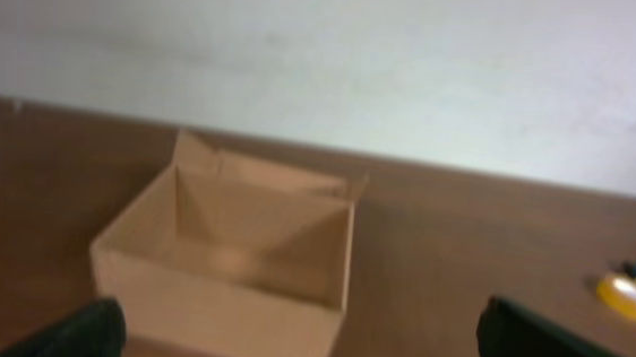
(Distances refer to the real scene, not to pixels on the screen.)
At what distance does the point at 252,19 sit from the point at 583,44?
51.1 cm

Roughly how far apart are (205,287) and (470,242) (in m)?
0.389

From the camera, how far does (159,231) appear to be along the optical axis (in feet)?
1.221

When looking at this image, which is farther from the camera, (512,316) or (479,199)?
(479,199)

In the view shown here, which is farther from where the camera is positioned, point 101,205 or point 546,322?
point 101,205

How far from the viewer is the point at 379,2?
1.786 feet

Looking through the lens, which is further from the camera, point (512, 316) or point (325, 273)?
point (325, 273)

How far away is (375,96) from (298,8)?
187 millimetres

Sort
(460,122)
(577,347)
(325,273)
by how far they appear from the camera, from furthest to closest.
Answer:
(460,122), (325,273), (577,347)

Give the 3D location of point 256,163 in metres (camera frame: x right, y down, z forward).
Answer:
(-0.091, -0.022, 0.541)

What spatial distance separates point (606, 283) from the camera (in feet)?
1.561

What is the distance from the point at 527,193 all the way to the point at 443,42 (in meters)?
0.316

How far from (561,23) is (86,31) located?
2.389 feet

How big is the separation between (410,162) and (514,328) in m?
0.623

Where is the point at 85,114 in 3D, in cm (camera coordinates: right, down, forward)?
(-40.2, -11.1, 62.2)

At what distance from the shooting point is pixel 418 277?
1.451ft

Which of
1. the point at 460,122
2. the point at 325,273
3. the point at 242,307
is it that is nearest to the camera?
the point at 242,307

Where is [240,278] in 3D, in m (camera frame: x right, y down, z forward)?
(-0.084, 0.108, 0.393)

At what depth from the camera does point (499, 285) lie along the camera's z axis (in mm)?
457

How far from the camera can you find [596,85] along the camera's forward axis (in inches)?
24.10

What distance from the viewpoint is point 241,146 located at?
0.625 metres

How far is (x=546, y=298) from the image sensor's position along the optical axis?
0.451 metres

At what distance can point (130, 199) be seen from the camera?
0.464 m
